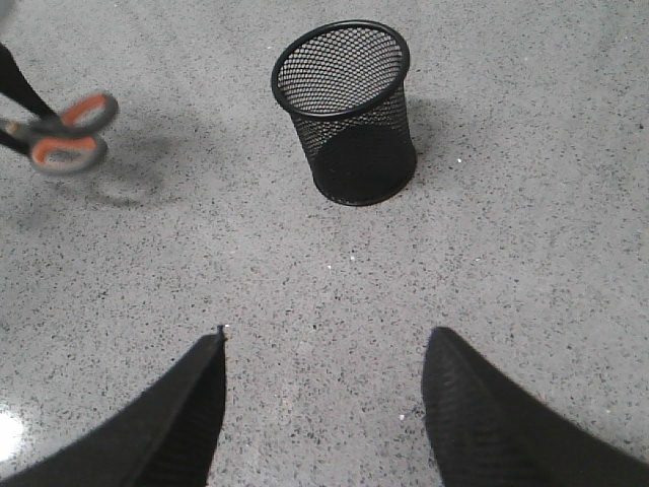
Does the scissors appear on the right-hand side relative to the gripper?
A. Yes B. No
B

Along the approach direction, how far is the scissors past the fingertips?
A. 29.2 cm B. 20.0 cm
A

